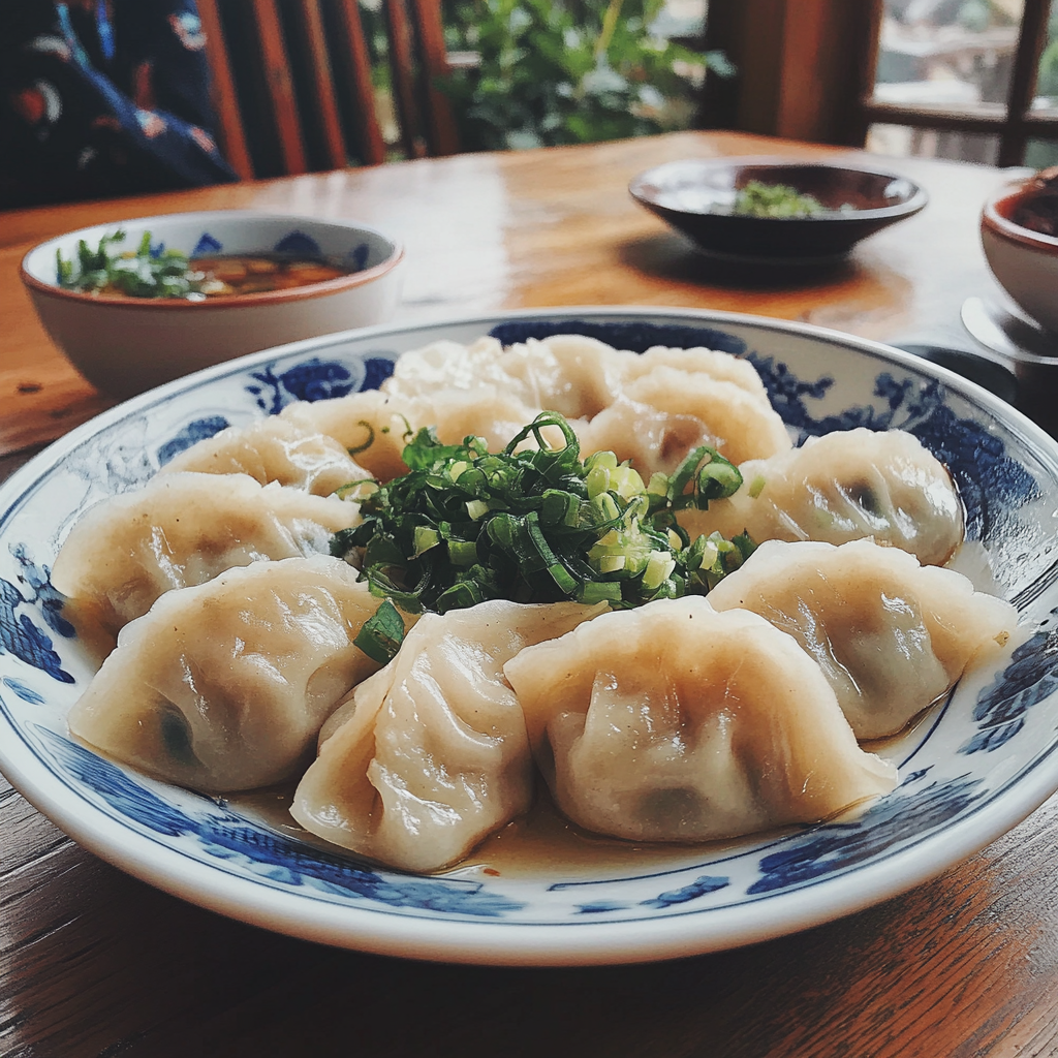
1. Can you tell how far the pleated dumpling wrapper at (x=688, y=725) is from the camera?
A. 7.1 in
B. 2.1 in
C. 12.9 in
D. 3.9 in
C
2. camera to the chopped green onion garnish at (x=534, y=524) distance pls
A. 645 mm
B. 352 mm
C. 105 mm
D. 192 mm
B
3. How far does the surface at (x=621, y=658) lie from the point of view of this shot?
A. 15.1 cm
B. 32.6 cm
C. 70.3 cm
B
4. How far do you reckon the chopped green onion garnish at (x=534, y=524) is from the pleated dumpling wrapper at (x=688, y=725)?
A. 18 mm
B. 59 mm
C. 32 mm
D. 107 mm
B
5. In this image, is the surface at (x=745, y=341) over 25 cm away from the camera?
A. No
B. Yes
B
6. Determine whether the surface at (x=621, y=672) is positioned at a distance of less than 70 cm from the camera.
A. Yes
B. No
A
